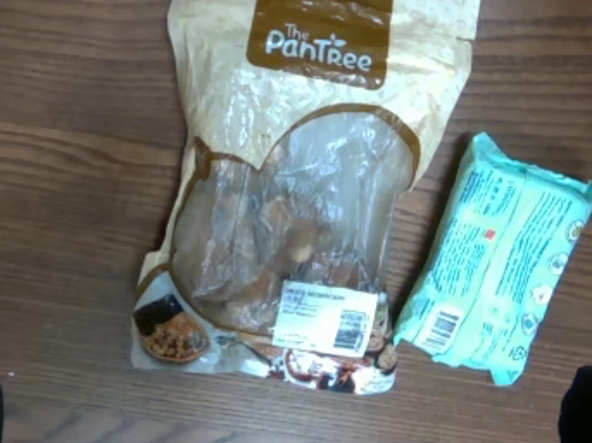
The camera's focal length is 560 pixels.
need to line the fingers up with the teal packet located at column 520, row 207, which way, left or right?
1: left
2: right
2: right
need to line the fingers up with the white barcode label located at column 323, row 319, which way, left or right?
1: left
2: right
2: right
Along the approach direction, how far is the white barcode label located at column 323, row 319 past the fingertips?
1: 16.2 centimeters
2: 32.1 centimeters
1: 16.2 centimeters
Compute the distance along the gripper's forward axis from the finger tips to the teal packet.
1: 19.0 centimeters
2: 10.5 centimeters
1: 19.0 centimeters
